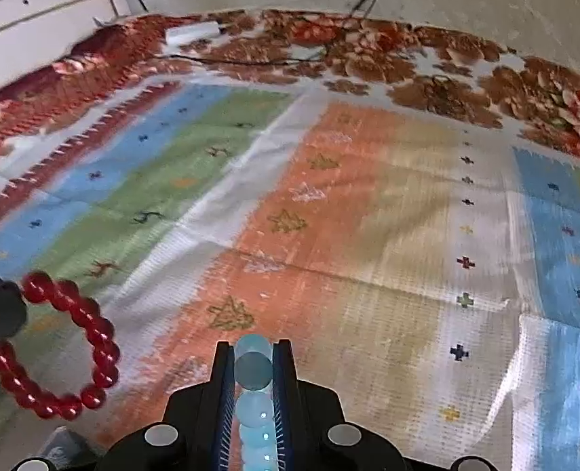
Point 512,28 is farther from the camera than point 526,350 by 51.5 centimetres.
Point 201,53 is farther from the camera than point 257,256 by 51.1 centimetres.
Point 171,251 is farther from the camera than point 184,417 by 32.3 centimetres.
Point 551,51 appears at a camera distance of 81.5 centimetres.
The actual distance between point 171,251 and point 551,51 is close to 99.8 centimetres.
